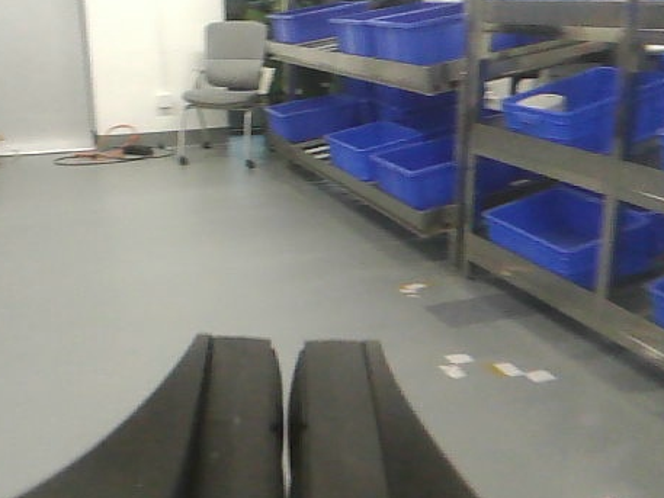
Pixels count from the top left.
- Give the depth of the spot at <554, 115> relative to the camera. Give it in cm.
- approximately 219.0 centimetres
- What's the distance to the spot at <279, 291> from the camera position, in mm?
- approximately 2645 millimetres
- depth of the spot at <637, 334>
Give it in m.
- approximately 2.026 metres
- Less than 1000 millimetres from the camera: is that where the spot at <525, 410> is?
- no
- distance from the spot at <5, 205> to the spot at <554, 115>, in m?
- approximately 2.873 metres
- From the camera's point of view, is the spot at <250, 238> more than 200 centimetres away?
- yes
